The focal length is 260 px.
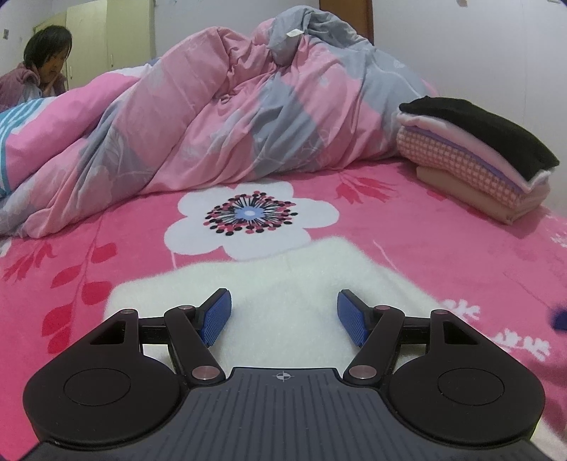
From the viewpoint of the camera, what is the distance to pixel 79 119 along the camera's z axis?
0.38 metres

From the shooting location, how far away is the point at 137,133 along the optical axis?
15.23 inches

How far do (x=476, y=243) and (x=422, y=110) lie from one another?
0.834 ft

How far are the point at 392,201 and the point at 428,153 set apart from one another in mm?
135

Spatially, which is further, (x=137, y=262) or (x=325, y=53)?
(x=325, y=53)

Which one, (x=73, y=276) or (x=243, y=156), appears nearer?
(x=73, y=276)

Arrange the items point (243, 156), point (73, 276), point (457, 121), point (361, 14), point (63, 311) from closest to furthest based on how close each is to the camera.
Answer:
point (63, 311)
point (73, 276)
point (457, 121)
point (243, 156)
point (361, 14)

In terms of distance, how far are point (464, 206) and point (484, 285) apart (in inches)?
8.59

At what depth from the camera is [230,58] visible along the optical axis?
1.622 feet

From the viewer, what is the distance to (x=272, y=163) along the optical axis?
1.481ft

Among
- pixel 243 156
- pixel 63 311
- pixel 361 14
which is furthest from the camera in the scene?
pixel 361 14

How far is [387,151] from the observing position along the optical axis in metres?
0.54

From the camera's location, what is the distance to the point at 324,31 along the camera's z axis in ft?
1.80

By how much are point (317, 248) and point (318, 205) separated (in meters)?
0.20

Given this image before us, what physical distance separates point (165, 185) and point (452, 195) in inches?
20.64

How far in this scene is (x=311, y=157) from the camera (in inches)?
18.46

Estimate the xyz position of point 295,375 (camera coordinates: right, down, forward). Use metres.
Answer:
(0.003, 0.037, 0.063)

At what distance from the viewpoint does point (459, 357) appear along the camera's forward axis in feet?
0.20

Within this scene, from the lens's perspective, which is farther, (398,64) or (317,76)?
(398,64)

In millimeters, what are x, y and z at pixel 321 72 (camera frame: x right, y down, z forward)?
(75, -329, 471)

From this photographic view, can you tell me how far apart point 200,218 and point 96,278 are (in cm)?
17.5

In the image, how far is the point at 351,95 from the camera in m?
0.48

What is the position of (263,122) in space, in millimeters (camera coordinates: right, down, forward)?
(-37, -191, 428)
